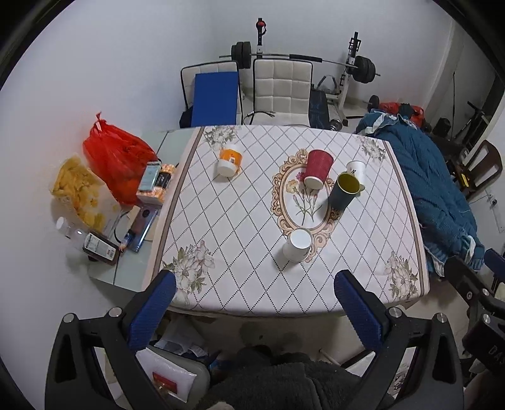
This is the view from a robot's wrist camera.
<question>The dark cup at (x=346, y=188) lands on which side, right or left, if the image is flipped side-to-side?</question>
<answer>left</answer>
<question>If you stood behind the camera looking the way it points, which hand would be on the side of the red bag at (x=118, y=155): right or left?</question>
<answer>left</answer>
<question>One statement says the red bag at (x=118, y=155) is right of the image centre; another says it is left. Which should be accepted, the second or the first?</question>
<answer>the second</answer>
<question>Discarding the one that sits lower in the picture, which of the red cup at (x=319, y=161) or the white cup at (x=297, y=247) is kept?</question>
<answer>the red cup</answer>
